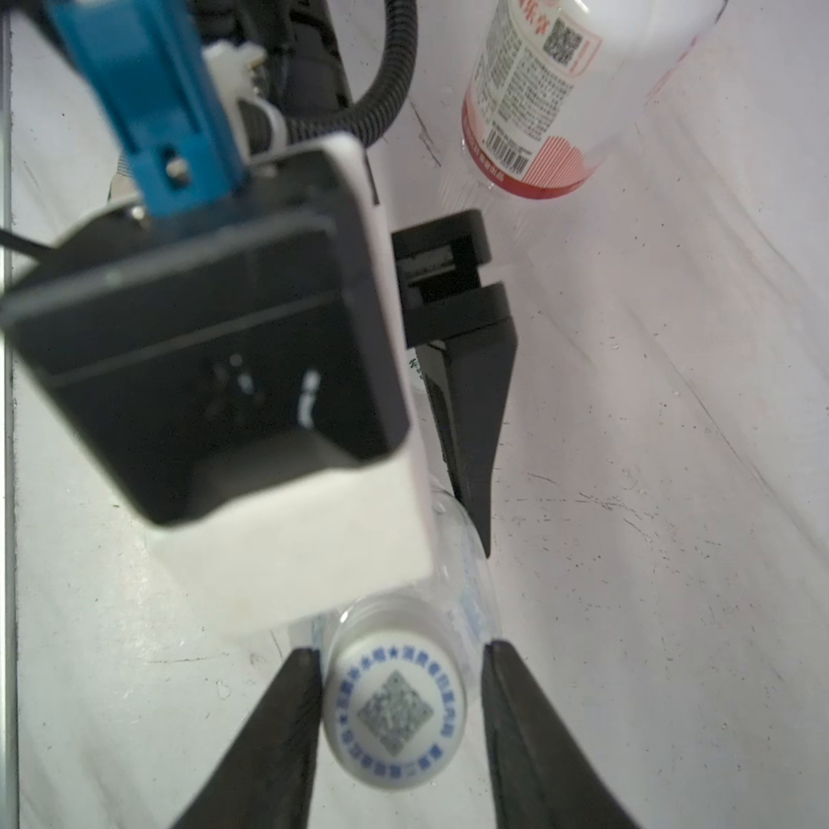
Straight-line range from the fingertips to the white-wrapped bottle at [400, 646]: 8mm.
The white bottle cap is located 5mm from the end effector's fingertips.
